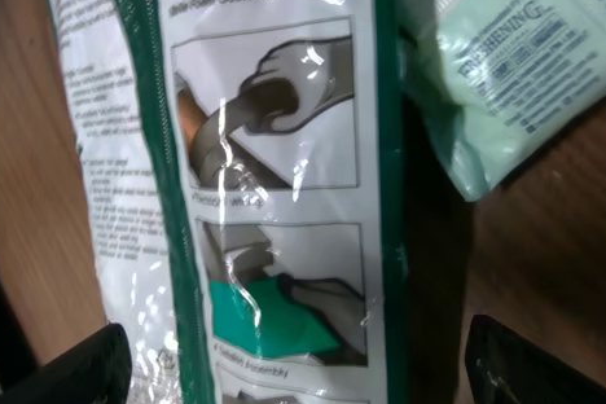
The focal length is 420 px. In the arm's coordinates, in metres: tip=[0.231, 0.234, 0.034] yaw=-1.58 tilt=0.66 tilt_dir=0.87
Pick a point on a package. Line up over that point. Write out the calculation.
Package: pixel (229, 67)
Going straight down, the gripper lands at: (319, 338)
Error right in the picture ≈ -0.018 m
Error up in the picture ≈ 0.067 m
Picture right, in the arm's axes = (cos(yaw), sin(yaw)) = (cos(-1.58), sin(-1.58)) = (-0.009, -1.000)
Picture up, in the arm's axes = (-sin(yaw), cos(yaw)) = (1.000, -0.009)
Move = error right · picture right + error up · picture up = -0.018 · (-0.009, -1.000) + 0.067 · (1.000, -0.009) = (0.067, 0.017) m
Target = tip + move = (0.231, 0.234) + (0.067, 0.017) = (0.298, 0.251) m
Distance to move = √(0.067² + 0.017²) = 0.069 m
Lined up before the move (within 0.02 m)? 0.069 ≥ 0.02, so no
